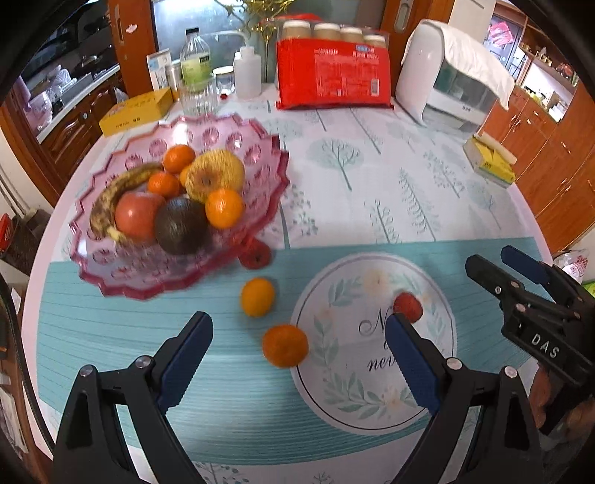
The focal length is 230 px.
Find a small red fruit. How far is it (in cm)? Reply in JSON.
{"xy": [255, 256], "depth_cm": 22.4}
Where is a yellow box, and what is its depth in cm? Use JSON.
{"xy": [136, 111], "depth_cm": 35.0}
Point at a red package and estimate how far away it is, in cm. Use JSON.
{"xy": [330, 75], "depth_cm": 35.7}
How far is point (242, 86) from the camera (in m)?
0.42
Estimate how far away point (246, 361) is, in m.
0.20
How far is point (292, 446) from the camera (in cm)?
15.9
